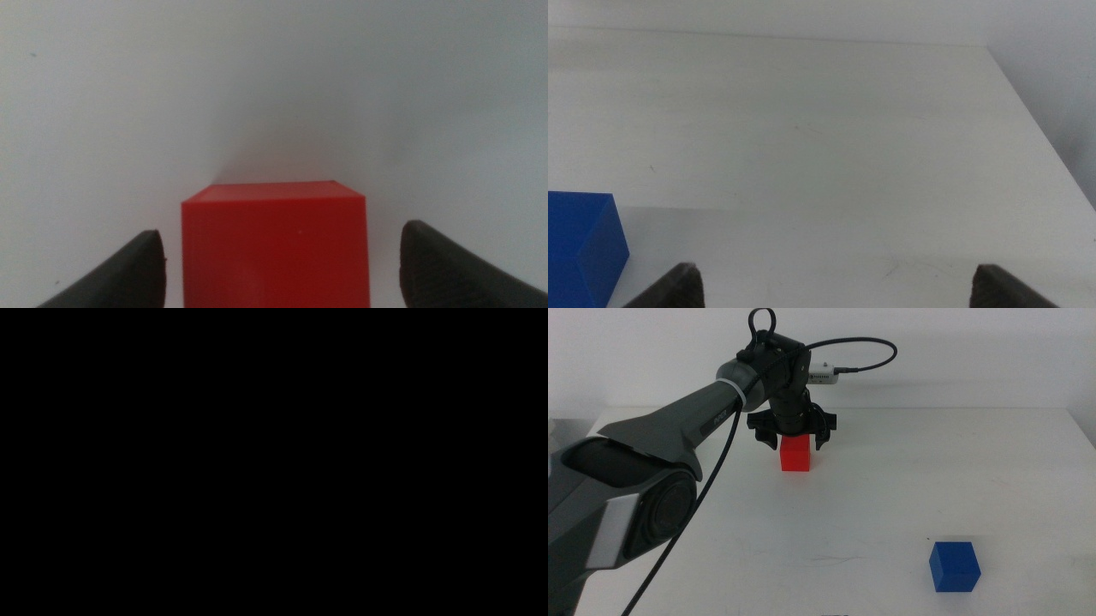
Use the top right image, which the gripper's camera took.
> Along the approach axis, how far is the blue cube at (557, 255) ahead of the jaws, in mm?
about 108 mm
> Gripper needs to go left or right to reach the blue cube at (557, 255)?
left
